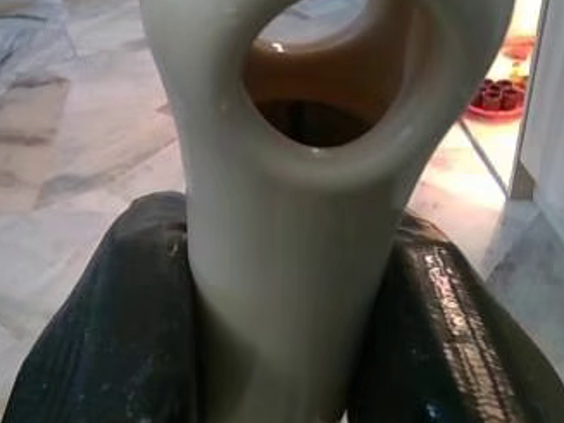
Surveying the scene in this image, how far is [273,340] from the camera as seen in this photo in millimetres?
73

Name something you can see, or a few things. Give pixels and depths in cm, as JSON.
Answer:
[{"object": "broom handle", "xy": [321, 107], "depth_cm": 6.8}]

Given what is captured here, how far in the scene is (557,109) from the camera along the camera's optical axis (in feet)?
3.869

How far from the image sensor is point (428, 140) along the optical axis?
64mm

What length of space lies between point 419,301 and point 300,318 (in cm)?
1.3

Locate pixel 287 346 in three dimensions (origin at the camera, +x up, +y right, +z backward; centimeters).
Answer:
(-1.4, 0.0, -7.3)

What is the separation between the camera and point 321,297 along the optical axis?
0.069m

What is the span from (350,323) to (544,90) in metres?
1.244

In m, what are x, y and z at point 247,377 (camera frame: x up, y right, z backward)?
(-0.018, -0.004, -0.077)

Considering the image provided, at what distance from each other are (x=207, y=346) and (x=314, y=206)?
23mm

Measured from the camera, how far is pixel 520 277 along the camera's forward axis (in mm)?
1209

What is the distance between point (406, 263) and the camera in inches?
3.10

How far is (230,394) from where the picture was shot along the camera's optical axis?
79mm

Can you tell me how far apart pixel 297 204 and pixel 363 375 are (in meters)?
0.028

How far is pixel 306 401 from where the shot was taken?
81 mm
